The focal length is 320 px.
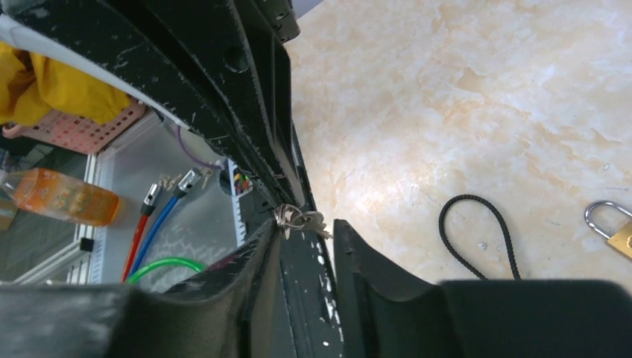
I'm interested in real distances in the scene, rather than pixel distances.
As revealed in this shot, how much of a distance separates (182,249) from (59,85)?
407mm

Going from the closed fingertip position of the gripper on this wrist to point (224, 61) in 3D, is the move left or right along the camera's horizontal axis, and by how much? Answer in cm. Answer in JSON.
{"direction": "left", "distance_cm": 2.5}

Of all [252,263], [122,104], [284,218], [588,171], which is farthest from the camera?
[122,104]

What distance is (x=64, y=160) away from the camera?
276.1 centimetres

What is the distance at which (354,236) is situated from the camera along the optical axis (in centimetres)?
11.9

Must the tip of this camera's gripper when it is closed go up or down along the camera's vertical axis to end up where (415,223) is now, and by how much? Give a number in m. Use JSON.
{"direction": "down", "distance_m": 0.027}

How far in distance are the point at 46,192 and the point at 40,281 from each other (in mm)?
270

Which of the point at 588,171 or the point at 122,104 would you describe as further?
the point at 122,104

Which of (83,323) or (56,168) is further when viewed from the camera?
(56,168)

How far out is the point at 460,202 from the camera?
1.132 ft

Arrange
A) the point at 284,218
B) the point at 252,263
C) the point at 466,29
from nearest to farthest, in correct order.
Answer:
the point at 252,263 → the point at 284,218 → the point at 466,29

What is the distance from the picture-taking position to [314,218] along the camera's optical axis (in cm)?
15.3

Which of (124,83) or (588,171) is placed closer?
(124,83)

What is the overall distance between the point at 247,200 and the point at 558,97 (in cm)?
41.4

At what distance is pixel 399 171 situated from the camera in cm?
39.5

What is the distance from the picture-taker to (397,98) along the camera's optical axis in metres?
0.435

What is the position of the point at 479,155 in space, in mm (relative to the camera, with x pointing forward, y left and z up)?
(353, -180, 28)

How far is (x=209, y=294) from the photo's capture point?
66mm

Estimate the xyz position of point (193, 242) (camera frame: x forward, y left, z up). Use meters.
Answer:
(0.523, 0.200, -0.100)

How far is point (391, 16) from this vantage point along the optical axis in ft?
1.625

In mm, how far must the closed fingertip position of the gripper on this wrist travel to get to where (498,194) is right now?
263

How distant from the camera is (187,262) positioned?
0.495 meters

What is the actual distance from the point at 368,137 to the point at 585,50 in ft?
0.818

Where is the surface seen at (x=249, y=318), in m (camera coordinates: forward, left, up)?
(0.069, 0.014, -0.029)

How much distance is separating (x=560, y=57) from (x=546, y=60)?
0.041 feet

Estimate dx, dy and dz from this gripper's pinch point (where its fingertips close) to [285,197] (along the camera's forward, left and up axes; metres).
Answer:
(0.000, 0.010, 0.013)

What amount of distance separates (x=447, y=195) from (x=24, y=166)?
3752 mm
